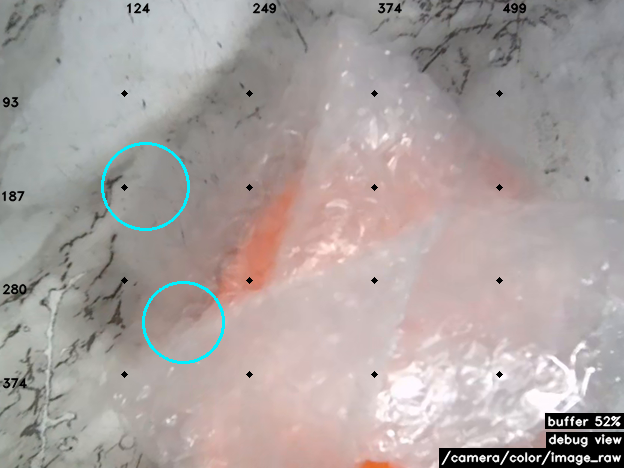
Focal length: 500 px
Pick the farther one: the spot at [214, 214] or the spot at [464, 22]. the spot at [464, 22]
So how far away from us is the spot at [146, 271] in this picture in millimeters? 153 mm
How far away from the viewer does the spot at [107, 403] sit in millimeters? 150 mm
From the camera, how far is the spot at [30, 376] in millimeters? 139 mm
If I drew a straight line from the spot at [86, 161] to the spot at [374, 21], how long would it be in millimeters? 106 mm
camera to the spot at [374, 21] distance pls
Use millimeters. 180 mm
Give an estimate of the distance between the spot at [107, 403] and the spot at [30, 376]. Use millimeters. 25 mm
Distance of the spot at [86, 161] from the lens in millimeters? 143 mm
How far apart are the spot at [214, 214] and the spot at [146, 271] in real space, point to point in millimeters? 28 mm
